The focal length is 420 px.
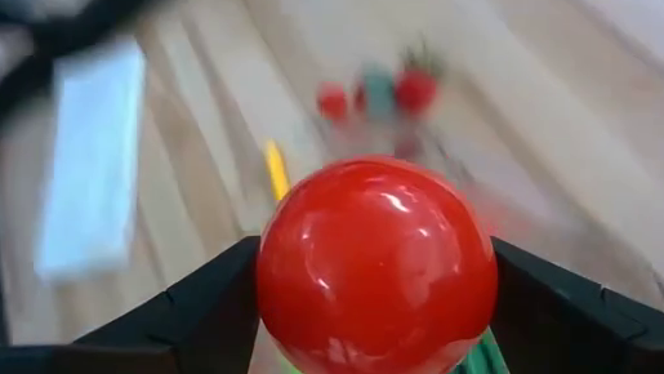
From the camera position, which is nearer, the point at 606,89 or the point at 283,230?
the point at 283,230

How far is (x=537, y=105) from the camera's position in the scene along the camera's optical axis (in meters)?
0.294

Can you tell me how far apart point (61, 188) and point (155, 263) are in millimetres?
161

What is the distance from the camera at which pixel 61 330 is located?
1.314ft

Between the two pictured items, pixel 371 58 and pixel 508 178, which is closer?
pixel 508 178

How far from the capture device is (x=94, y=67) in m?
0.481

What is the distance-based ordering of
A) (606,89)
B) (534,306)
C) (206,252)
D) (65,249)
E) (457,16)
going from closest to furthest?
(534,306)
(606,89)
(457,16)
(206,252)
(65,249)

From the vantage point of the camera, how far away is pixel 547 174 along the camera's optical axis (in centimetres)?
27.9

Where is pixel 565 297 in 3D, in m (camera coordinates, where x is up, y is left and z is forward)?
(-0.019, -0.040, 0.071)

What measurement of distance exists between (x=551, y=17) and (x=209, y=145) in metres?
0.305

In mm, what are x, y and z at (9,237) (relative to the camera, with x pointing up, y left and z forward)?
(-56, 355, 466)

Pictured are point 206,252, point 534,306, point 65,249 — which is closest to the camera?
point 534,306

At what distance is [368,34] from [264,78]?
10.3 centimetres

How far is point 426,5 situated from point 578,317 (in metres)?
0.333

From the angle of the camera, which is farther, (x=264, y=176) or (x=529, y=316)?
(x=264, y=176)

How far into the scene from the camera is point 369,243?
0.081 metres

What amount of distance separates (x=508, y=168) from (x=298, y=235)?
244mm

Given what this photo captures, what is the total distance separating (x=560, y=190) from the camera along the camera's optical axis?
0.273 m

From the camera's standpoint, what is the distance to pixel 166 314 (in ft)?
0.216

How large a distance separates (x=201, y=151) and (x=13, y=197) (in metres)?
0.261

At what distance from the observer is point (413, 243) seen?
81 millimetres

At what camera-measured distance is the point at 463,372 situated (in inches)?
8.75

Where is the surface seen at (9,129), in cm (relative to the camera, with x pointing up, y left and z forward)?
(7.1, 39.9, 52.3)
